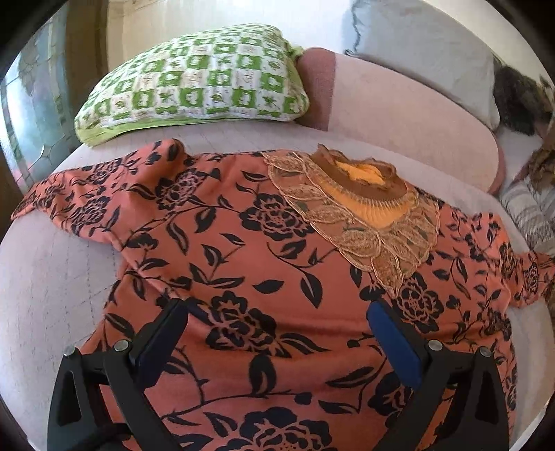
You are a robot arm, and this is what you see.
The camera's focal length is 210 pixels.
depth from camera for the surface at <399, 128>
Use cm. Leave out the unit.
41.8
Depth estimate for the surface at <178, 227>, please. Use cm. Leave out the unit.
18.7
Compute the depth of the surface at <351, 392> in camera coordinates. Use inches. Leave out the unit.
3.9
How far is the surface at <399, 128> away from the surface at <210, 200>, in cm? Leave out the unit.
48.6
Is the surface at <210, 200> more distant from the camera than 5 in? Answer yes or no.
yes
